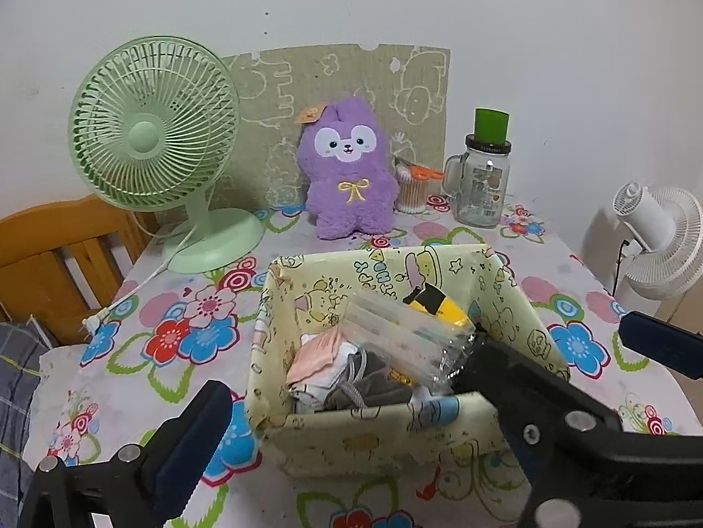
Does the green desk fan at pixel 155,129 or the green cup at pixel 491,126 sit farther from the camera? The green cup
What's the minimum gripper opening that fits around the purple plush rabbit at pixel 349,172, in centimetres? Roughly 13.8 cm
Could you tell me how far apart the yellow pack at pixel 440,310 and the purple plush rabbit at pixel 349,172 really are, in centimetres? Roughly 28.8 cm
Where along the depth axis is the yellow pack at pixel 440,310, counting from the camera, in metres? Roughly 0.235 m
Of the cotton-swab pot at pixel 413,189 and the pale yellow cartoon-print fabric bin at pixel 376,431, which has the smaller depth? The pale yellow cartoon-print fabric bin
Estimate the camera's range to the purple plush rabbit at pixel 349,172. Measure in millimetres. Roughly 447 mm
